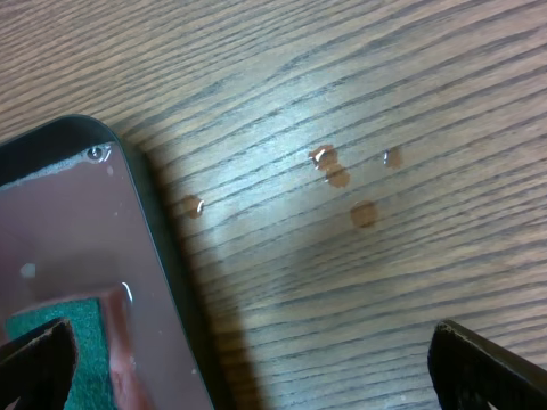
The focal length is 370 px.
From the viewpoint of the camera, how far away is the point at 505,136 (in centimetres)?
18.2

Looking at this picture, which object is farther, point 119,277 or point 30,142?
point 119,277

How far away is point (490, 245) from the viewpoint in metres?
0.185

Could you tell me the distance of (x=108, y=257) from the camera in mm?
199

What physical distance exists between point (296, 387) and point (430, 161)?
0.444ft

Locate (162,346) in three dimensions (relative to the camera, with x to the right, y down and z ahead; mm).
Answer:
(-61, 78, 199)

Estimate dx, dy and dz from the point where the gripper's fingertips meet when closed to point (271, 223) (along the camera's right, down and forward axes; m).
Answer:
(0.005, -0.025, 0.099)

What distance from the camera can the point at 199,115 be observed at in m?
0.193

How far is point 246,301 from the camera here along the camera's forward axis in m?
0.197

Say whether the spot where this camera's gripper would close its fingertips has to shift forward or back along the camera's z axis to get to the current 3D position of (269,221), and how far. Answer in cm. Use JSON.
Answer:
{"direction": "forward", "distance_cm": 9.9}

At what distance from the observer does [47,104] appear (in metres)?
0.200

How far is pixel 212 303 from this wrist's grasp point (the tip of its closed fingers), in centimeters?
10.9

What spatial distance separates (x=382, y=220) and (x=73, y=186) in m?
0.166

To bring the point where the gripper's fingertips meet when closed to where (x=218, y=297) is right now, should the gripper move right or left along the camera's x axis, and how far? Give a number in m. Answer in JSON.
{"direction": "left", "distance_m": 0.024}

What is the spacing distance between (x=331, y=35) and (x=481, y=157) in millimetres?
94

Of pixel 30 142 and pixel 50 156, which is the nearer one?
pixel 30 142

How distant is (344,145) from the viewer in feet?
0.617

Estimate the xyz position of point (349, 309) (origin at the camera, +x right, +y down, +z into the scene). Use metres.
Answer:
(0.039, 0.054, 0.193)

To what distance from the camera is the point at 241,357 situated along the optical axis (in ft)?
0.652

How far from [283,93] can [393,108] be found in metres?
0.055

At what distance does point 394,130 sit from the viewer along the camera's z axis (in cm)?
18.6

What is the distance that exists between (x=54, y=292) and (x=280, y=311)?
12.9cm

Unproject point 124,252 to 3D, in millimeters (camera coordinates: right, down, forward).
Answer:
(-81, 26, 198)

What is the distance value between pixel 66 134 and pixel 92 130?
1.4 centimetres
